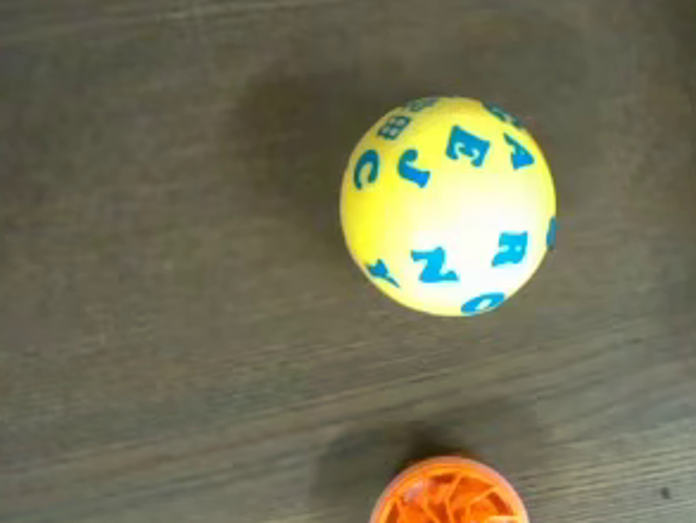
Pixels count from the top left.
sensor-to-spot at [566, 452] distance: 10.2 in.
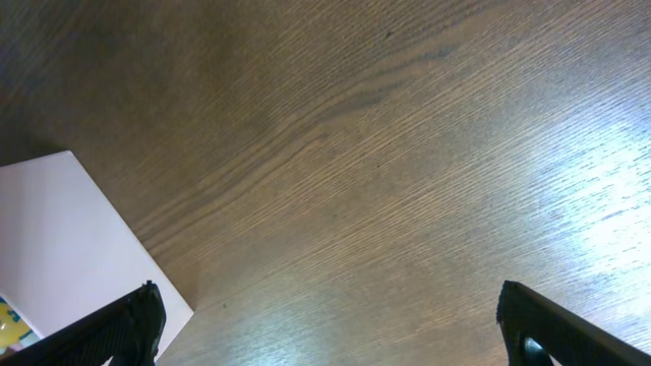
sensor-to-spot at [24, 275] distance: 8.5 in.
